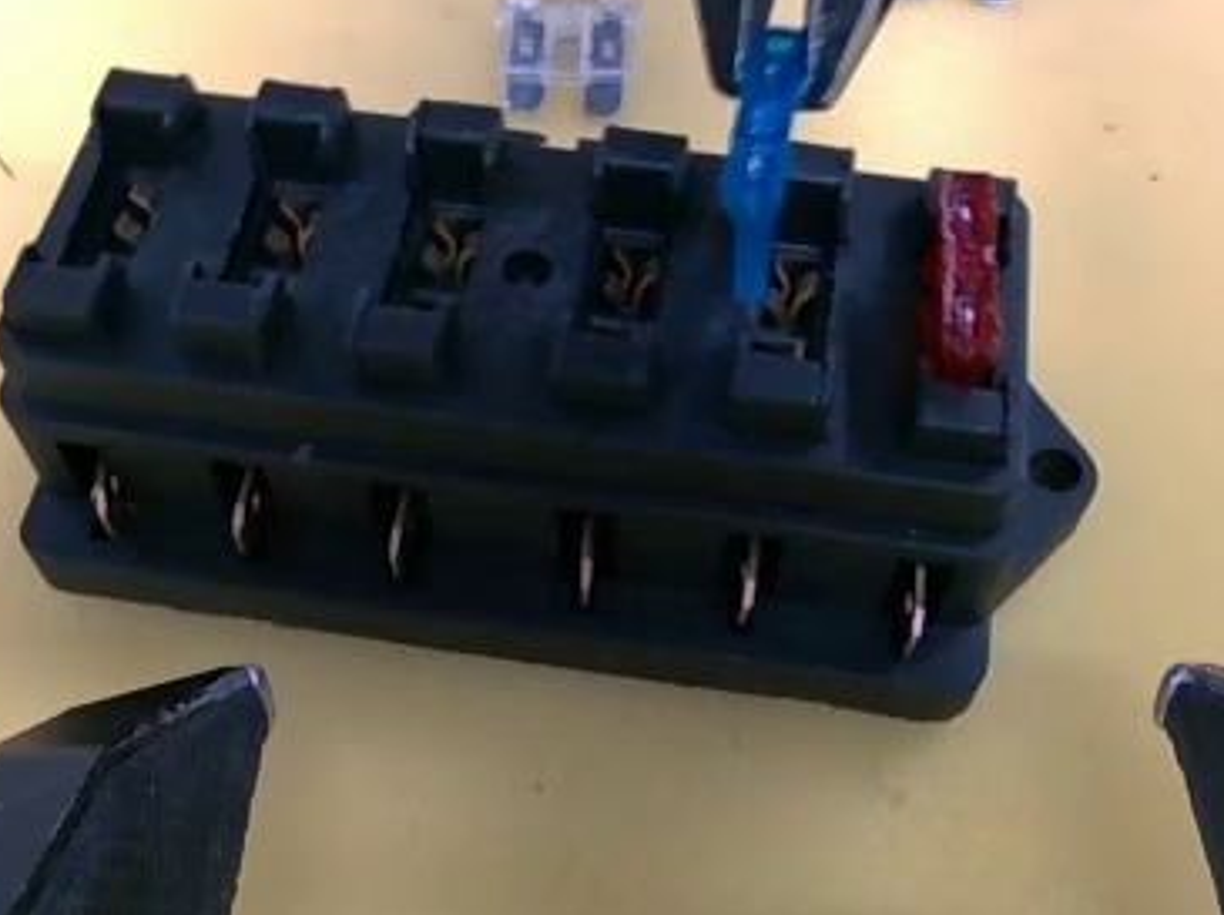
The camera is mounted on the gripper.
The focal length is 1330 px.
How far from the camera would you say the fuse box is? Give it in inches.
4.4 in
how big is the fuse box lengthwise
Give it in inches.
4.0 in
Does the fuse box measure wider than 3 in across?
No
